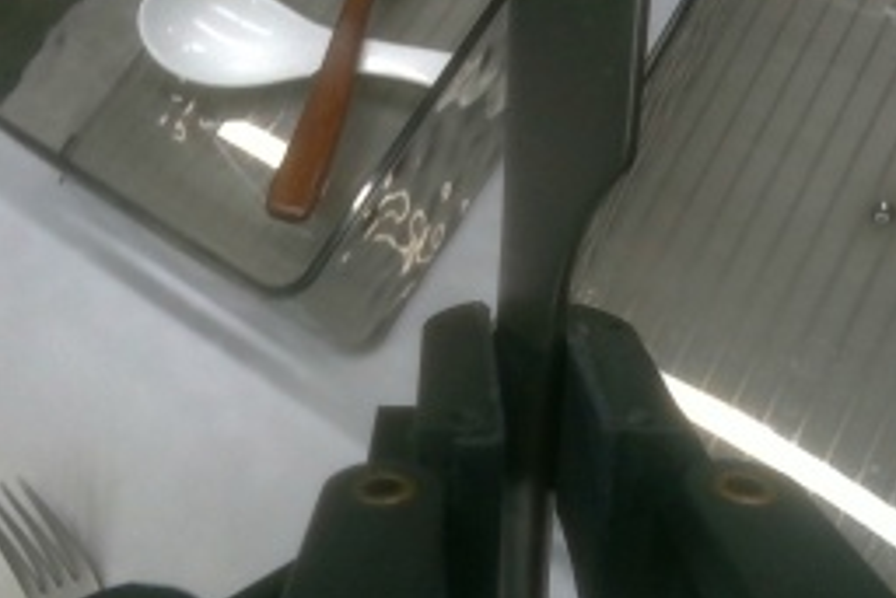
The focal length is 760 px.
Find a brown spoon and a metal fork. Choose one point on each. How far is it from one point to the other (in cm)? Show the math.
Brown spoon: pixel (316, 127), depth ≈ 25.0 cm
Metal fork: pixel (40, 547), depth ≈ 25.2 cm
Offset in the image plane ≈ 16.7 cm
Depth offset = 25.2 − 25.0 = 0.2 cm
Distance = √(offset in the image plane² + depth offset²) = √(16.7² + 0.2²) = 16.7 cm
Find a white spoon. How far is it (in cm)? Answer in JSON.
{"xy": [225, 40], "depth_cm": 27.2}
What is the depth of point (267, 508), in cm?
24.5
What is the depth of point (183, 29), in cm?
27.0
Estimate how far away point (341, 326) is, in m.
0.21
